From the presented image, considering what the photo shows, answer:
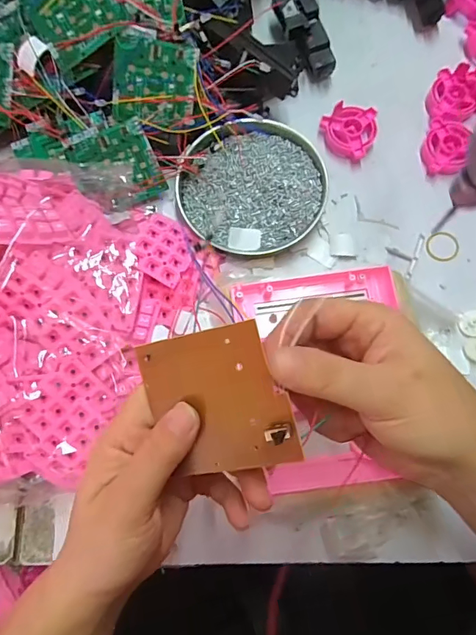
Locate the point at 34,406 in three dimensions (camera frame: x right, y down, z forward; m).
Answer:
(-0.151, 0.066, 0.315)

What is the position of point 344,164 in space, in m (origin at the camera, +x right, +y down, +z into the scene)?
(0.105, -0.151, 0.422)

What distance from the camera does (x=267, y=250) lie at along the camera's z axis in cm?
39.3

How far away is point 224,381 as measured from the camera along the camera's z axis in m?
0.21

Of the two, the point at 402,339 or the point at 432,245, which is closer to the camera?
the point at 402,339

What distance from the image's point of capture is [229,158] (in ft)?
1.32

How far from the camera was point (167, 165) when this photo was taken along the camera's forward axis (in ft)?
1.30

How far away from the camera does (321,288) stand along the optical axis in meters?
0.36

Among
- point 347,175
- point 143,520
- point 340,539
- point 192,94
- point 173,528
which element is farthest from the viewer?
point 347,175

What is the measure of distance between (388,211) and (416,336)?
0.761ft

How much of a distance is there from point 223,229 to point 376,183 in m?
0.16

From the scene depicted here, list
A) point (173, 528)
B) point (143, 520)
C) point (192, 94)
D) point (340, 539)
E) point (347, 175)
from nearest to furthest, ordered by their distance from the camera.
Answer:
point (143, 520)
point (173, 528)
point (340, 539)
point (192, 94)
point (347, 175)

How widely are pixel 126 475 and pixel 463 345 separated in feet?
1.00

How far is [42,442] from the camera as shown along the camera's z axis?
0.31 meters

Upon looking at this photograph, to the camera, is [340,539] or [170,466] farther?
[340,539]

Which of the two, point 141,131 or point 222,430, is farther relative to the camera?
point 141,131

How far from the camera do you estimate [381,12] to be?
0.47 meters

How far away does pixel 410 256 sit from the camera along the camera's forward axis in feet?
1.30

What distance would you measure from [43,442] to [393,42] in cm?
51.7

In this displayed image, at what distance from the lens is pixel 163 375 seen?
0.22 metres

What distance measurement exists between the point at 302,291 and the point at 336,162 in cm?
15.2

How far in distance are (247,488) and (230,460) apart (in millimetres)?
19

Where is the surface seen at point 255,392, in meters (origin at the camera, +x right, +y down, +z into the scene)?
(0.008, 0.036, 0.207)
